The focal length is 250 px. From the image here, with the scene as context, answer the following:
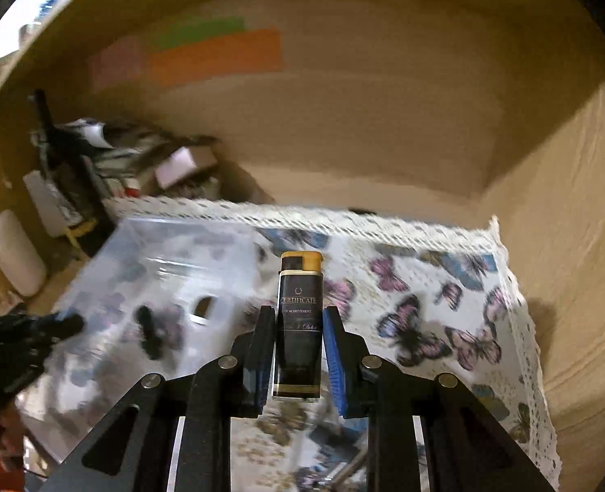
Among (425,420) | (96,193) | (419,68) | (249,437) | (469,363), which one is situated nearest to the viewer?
(425,420)

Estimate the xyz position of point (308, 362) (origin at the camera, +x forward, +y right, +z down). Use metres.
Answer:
(0.105, 0.003, 0.052)

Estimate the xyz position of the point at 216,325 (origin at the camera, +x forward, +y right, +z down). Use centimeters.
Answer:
(19.5, -7.2, 6.6)

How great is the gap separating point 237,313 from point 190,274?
0.084 metres

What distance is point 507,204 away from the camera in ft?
0.814

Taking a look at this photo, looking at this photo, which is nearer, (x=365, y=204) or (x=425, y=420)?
(x=425, y=420)

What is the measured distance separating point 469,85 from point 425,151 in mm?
125

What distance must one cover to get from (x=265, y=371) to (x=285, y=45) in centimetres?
34.6

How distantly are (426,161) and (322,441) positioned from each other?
1.192 ft

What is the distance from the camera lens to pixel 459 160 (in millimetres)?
304

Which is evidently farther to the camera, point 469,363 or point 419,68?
point 419,68

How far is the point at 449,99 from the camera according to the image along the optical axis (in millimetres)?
251

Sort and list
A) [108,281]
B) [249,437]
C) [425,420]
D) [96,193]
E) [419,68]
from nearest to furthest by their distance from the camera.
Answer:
[425,420], [249,437], [419,68], [108,281], [96,193]

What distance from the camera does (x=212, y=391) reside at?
0.201ft

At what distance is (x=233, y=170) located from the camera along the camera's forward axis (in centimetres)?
39.1

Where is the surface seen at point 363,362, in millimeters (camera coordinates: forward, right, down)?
(77, 21, 39)

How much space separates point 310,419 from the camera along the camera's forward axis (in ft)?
0.554

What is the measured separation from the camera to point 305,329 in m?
0.112

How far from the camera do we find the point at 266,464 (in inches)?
5.42

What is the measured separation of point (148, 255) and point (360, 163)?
1.071ft

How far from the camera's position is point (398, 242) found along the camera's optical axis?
1.022 ft

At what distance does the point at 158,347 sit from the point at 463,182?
0.456 metres
